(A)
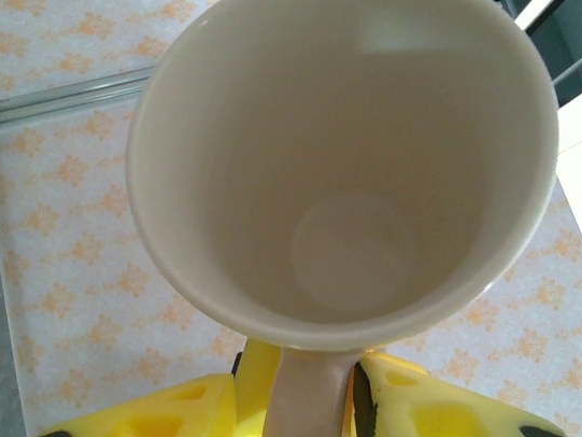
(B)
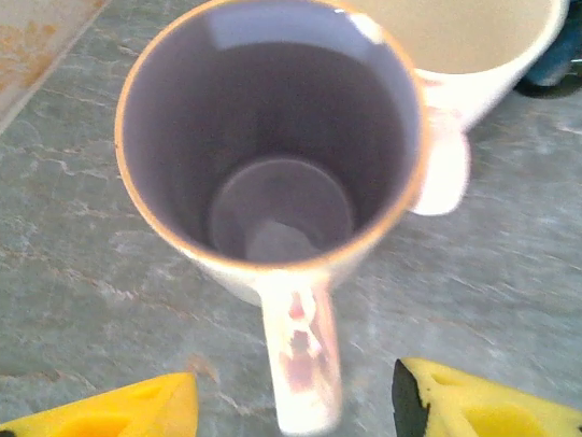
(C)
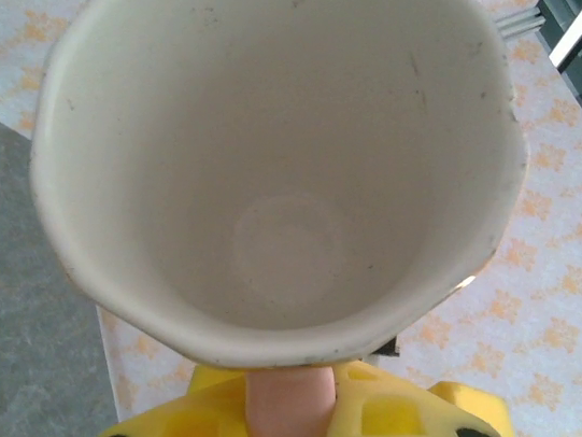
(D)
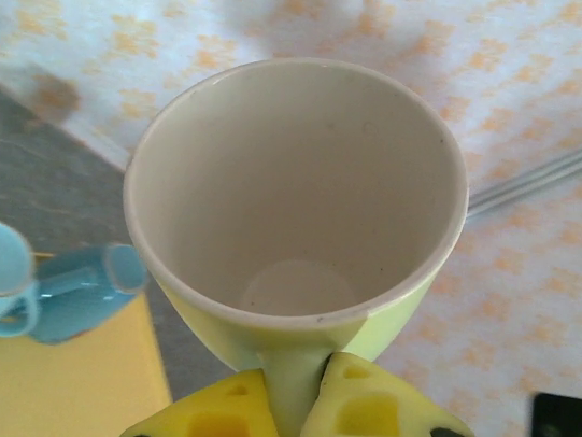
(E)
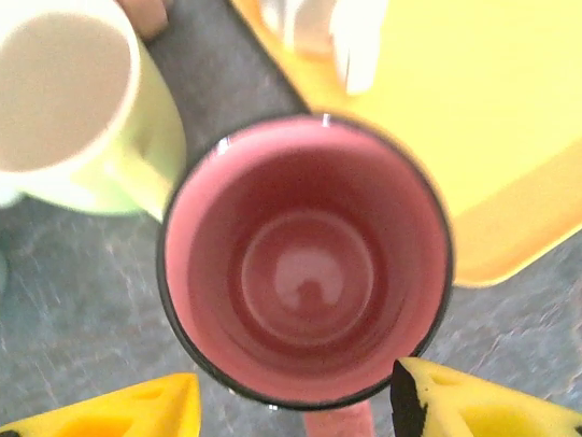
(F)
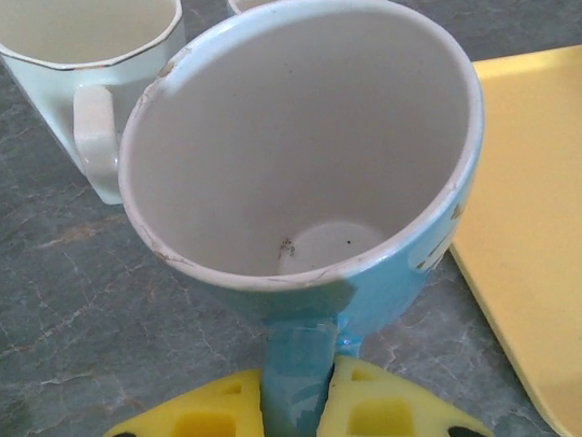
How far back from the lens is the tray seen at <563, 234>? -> approximately 0.271 m
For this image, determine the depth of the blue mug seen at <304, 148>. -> approximately 0.133 m
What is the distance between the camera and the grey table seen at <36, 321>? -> approximately 0.220 m
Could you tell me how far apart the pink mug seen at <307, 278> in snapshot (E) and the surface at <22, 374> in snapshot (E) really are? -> approximately 0.170 m
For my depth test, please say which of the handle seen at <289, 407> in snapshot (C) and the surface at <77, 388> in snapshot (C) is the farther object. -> the surface at <77, 388> in snapshot (C)
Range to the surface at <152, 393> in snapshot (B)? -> approximately 0.077 m
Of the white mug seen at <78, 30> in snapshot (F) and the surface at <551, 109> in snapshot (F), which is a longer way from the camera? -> the surface at <551, 109> in snapshot (F)
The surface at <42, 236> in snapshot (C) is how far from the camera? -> approximately 0.632 m
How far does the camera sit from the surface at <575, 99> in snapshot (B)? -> approximately 0.248 m
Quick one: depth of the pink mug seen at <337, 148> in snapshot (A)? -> approximately 0.129 m
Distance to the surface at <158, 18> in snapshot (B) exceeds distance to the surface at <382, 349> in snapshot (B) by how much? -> approximately 0.061 m
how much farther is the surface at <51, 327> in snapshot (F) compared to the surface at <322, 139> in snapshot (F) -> approximately 0.087 m
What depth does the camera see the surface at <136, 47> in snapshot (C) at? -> approximately 0.087 m
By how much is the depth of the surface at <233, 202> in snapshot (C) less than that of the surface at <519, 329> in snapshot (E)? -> 0.092 m
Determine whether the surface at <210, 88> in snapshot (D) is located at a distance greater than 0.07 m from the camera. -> yep
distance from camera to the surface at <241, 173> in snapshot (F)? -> approximately 0.127 m
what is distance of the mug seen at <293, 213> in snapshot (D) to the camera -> approximately 0.150 m
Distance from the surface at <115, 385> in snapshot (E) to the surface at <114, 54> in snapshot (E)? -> approximately 0.171 m
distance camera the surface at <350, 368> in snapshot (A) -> approximately 0.087 m
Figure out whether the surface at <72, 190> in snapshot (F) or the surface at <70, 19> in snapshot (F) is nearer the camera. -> the surface at <70, 19> in snapshot (F)
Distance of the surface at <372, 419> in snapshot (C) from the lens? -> approximately 0.070 m
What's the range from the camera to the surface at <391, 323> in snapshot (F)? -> approximately 0.234 m
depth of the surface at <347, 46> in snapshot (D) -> approximately 0.547 m
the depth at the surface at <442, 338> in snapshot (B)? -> approximately 0.209 m
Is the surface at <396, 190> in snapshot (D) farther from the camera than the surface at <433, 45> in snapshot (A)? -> yep
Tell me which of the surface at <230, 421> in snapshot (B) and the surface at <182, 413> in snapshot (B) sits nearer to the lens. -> the surface at <182, 413> in snapshot (B)
